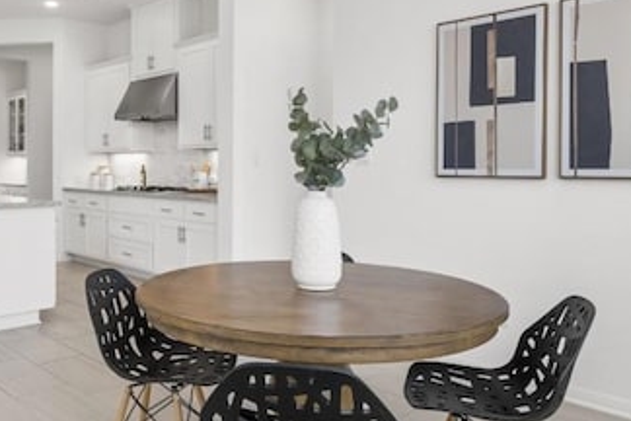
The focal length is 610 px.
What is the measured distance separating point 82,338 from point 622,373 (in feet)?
9.95

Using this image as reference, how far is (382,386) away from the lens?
3.37 m

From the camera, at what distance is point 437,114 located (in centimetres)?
364

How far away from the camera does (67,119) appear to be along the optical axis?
678 centimetres

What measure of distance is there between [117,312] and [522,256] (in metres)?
2.16

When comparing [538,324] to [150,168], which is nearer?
[538,324]

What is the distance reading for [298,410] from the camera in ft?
4.54

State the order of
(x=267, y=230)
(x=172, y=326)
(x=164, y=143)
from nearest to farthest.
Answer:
(x=172, y=326) < (x=267, y=230) < (x=164, y=143)

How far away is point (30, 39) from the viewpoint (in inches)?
265

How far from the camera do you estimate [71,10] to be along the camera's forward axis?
6474 millimetres

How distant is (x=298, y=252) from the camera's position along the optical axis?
204 centimetres

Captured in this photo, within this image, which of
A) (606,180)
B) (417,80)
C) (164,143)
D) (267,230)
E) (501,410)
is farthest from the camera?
(164,143)

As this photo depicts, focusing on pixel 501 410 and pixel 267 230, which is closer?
pixel 501 410

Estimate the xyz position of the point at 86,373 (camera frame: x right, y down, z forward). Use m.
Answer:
(-1.28, 0.91, 3.28)

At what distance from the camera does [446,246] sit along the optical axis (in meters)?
3.66

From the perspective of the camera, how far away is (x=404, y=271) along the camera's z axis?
2.48 m

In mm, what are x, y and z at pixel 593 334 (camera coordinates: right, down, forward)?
(1288, 579, 3232)

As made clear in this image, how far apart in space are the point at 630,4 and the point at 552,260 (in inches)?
49.0

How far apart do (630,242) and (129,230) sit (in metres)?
4.32

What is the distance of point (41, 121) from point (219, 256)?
15.7 feet

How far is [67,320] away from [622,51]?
12.4 feet

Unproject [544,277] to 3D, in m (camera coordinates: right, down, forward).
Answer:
(1.11, 0.33, 3.33)
